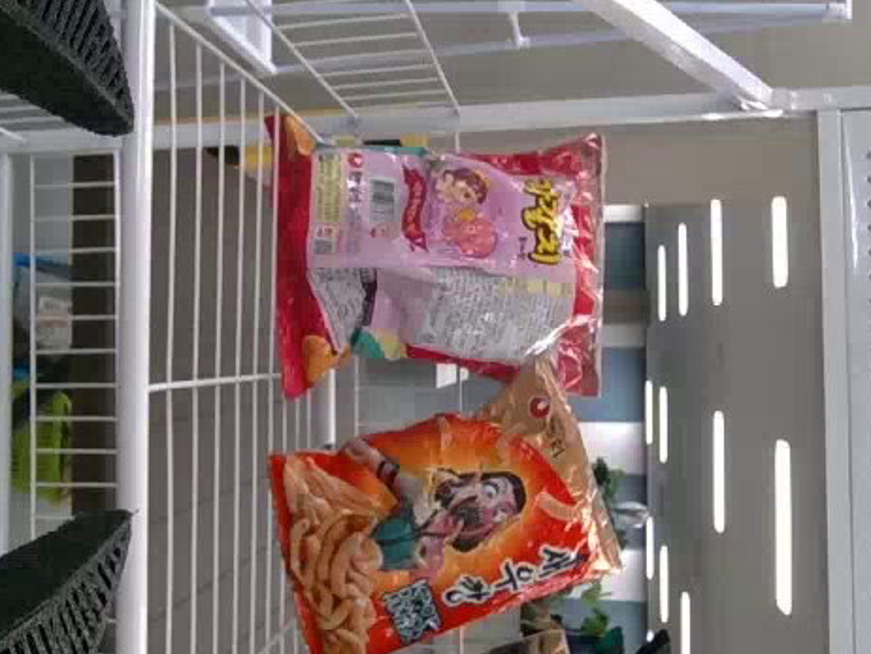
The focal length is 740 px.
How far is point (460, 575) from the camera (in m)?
0.47
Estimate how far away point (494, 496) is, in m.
0.45
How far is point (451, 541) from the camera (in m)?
0.45
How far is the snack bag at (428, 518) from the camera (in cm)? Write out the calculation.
Real size ≈ 19.8 cm
Opposite edges: (290, 570), (587, 460)
Apparent size = √((587 − 290)² + (570 − 460)²) = 317 px
Distance from the camera = focal length × real size / apparent size = 740 × 19.8 / 317 = 46.2 cm
